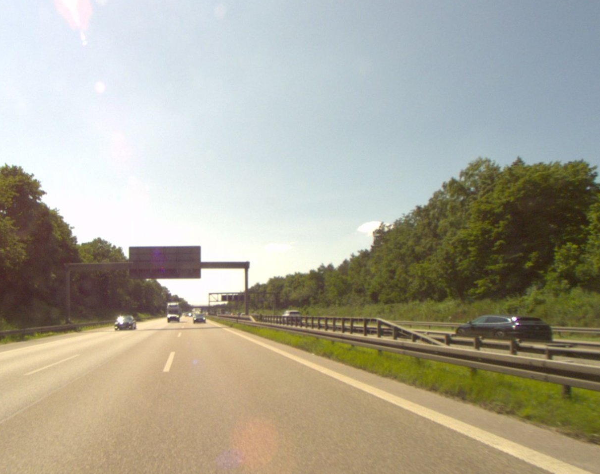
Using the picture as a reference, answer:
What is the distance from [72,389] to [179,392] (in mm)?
2551

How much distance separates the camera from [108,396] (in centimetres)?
816

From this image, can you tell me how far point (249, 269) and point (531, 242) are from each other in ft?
84.3

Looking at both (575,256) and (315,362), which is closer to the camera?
(315,362)

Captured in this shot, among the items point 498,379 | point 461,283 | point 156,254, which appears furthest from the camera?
point 461,283

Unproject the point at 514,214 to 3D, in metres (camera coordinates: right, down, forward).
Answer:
(18.78, -1.51, 50.11)

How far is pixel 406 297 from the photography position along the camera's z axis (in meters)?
73.1

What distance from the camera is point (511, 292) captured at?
49.8 meters

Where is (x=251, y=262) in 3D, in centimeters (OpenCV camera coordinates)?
(-550, 269, 4818)

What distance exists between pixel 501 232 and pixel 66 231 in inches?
2161

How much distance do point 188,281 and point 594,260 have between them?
1395 inches

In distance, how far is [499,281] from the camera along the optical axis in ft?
170

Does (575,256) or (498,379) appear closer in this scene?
(498,379)

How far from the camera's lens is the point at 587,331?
19.6 m

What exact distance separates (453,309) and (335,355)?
1739 inches

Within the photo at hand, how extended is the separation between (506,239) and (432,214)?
22294mm

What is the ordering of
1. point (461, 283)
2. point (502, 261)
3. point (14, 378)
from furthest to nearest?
1. point (461, 283)
2. point (502, 261)
3. point (14, 378)

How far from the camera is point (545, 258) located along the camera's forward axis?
4818 cm

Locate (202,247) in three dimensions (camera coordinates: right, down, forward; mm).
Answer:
(-10792, 1025, 48277)

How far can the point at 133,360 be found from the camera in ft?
47.9

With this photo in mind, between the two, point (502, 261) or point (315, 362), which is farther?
point (502, 261)

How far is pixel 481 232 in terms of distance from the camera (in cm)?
5154

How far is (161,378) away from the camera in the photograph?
10.5 meters
